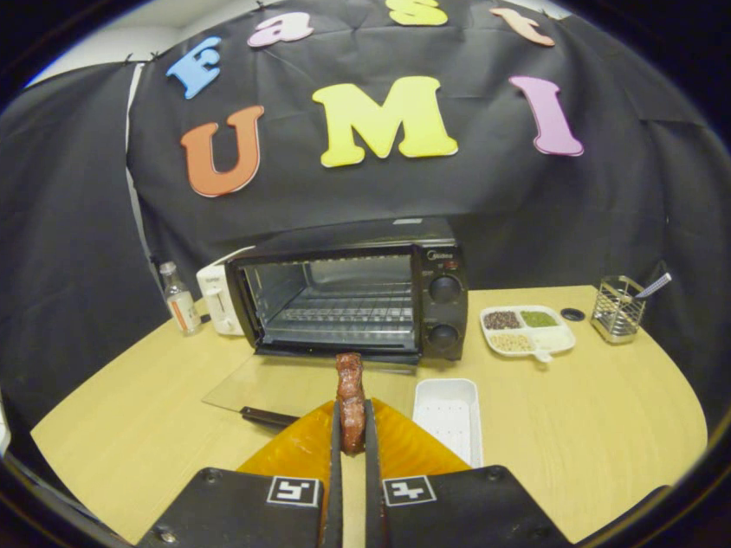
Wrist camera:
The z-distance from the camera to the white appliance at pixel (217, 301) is 48 centimeters.
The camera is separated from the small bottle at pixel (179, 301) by 50 centimeters.
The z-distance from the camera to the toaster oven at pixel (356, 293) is 55 centimeters.
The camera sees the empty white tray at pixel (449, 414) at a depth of 26 centimeters.
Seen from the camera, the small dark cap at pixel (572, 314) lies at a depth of 42 centimeters.
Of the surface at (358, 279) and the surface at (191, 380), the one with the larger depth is the surface at (358, 279).
